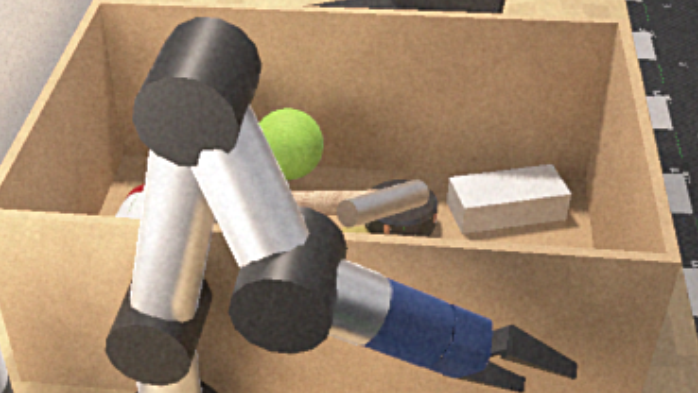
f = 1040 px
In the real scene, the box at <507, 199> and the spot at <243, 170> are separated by 55.6 centimetres, point to point.
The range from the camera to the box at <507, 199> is 121.1 centimetres.
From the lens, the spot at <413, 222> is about 118.4 centimetres away.
